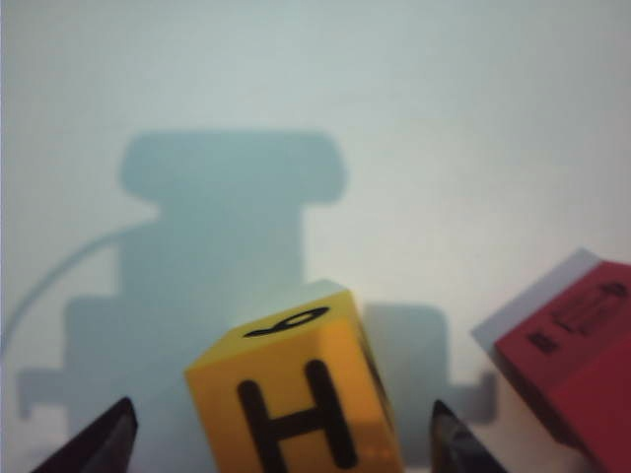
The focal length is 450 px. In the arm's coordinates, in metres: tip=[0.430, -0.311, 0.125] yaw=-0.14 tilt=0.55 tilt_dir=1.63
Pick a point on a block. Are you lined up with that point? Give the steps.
Block: at (288, 393)
Where the gripper would land: (297, 387)
Gap right in the image ≈ -0.002 m
Gap up in the image ≈ -0.002 m
Image right, in the arm's axes = (cos(yaw), sin(yaw)) = (cos(-0.14), sin(-0.14)) = (0.990, -0.140)
Image up, in the arm's axes = (-sin(yaw), cos(yaw)) = (0.140, 0.990)
Move = gap right × image right + gap up × image up = -0.002 × (0.990, -0.140) + (-0.002) × (0.140, 0.990) = (-0.002, -0.002) m
New position = tip + move = (0.430, -0.311) + (-0.002, -0.002) = (0.428, -0.313) m
Length of the move = √((-0.002)² + (-0.002)²) = 0.003 m
Lined up (within 0.02 m)? 0.003 < 0.02, so yes
